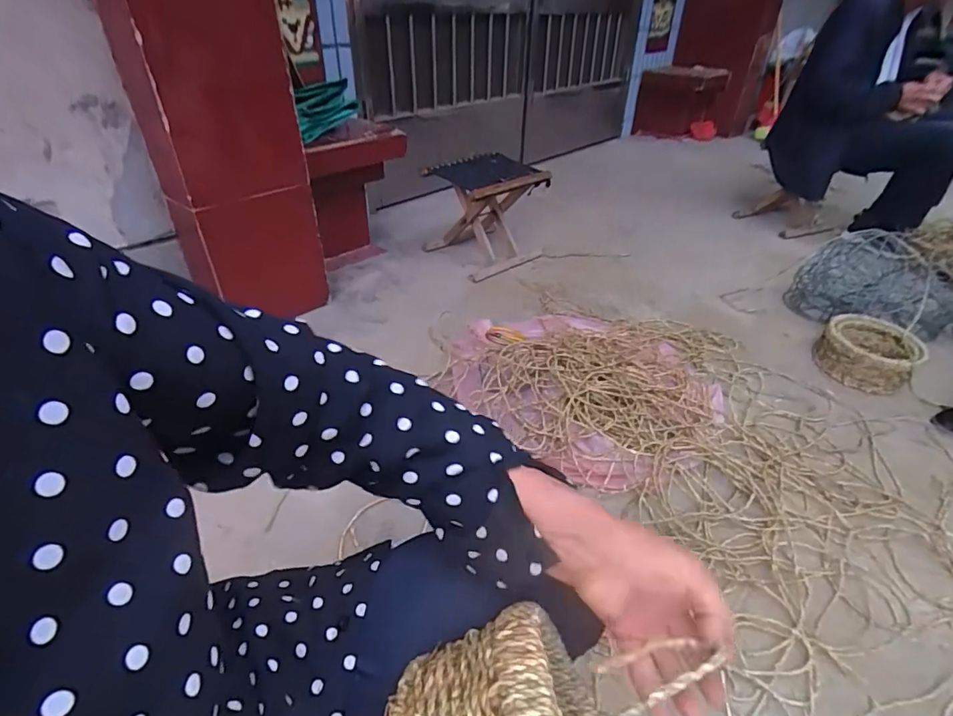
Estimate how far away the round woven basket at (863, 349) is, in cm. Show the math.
Edges: (825, 324), (922, 363)
Actual span ≈ 27.7 cm
Span in the image = √((922 − 825)² + (363 − 324)²) = 105 px
Focal length ≈ 500 px
Depth = focal length × actual span ÷ span in the image = 500 × 27.7 ÷ 105 = 131.9 cm
